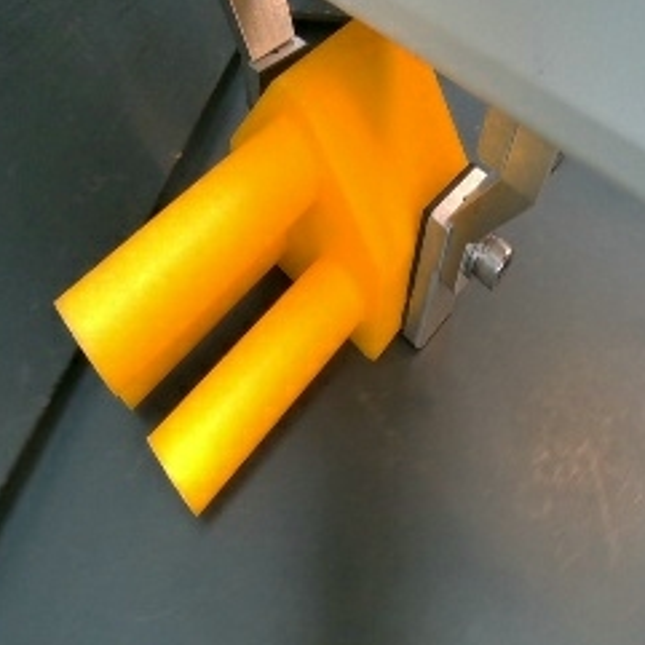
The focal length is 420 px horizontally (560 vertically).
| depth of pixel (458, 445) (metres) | 0.118 |
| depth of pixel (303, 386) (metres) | 0.119 |
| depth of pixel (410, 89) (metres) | 0.113 |
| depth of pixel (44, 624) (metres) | 0.099 |
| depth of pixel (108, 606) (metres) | 0.101 |
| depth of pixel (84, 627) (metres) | 0.099 |
